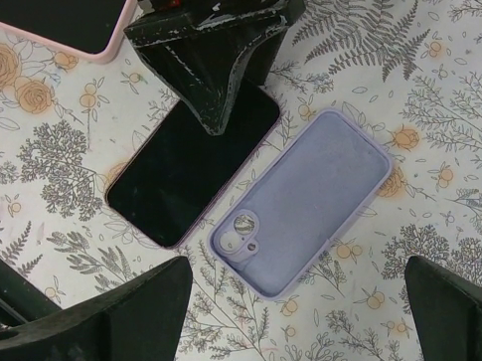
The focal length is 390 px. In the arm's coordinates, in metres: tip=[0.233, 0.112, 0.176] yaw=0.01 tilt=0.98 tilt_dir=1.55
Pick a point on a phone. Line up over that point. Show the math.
Phone: at (180, 170)
Going straight down, the gripper lands at: (290, 264)
Gap right in the image ≈ -0.085 m
Gap up in the image ≈ 0.074 m
Image right, in the arm's axes = (cos(yaw), sin(yaw)) = (cos(0.01), sin(0.01)) = (1.000, 0.010)
Image up, in the arm's axes = (-sin(yaw), cos(yaw)) = (-0.010, 1.000)
Move = gap right × image right + gap up × image up = -0.085 × (1.000, 0.010) + 0.074 × (-0.010, 1.000) = (-0.086, 0.073) m
Goal = tip + move = (0.233, 0.112) + (-0.086, 0.073) = (0.147, 0.185) m
Distance to move = √((-0.086)² + 0.073²) = 0.113 m
Lined up to begin with (within 0.02 m)? 0.113 ≥ 0.02, so no
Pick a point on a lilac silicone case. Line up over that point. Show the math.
Lilac silicone case: at (312, 190)
Going straight down, the gripper lands at: (290, 264)
Gap right in the image ≈ 0.019 m
Gap up in the image ≈ 0.060 m
Image right, in the arm's axes = (cos(yaw), sin(yaw)) = (cos(0.01), sin(0.01)) = (1.000, 0.010)
Image up, in the arm's axes = (-sin(yaw), cos(yaw)) = (-0.010, 1.000)
Move = gap right × image right + gap up × image up = 0.019 × (1.000, 0.010) + 0.060 × (-0.010, 1.000) = (0.018, 0.060) m
Goal = tip + move = (0.233, 0.112) + (0.018, 0.060) = (0.251, 0.172) m
Distance to move = √(0.018² + 0.060²) = 0.063 m
Lined up to begin with (within 0.02 m)? 0.063 ≥ 0.02, so no
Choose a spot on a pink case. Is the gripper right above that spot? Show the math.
Pink case: at (109, 53)
Going straight down, the gripper lands at: (290, 264)
Gap right in the image ≈ -0.142 m
Gap up in the image ≈ 0.168 m
Image right, in the arm's axes = (cos(yaw), sin(yaw)) = (cos(0.01), sin(0.01)) = (1.000, 0.010)
Image up, in the arm's axes = (-sin(yaw), cos(yaw)) = (-0.010, 1.000)
Move = gap right × image right + gap up × image up = -0.142 × (1.000, 0.010) + 0.168 × (-0.010, 1.000) = (-0.144, 0.167) m
Goal = tip + move = (0.233, 0.112) + (-0.144, 0.167) = (0.089, 0.279) m
Distance to move = √((-0.144)² + 0.167²) = 0.221 m
Lined up (within 0.02 m)? 0.221 ≥ 0.02, so no
